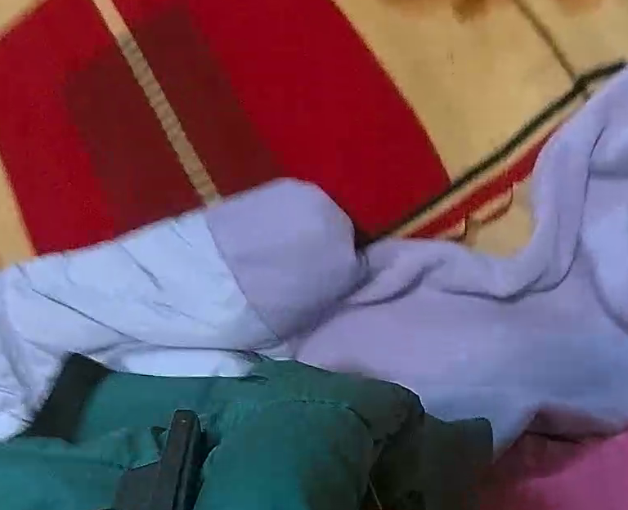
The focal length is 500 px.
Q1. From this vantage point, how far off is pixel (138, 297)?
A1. About 10.8 inches.

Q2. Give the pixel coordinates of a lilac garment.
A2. (477, 309)

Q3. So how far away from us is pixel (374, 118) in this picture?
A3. About 11.3 inches.

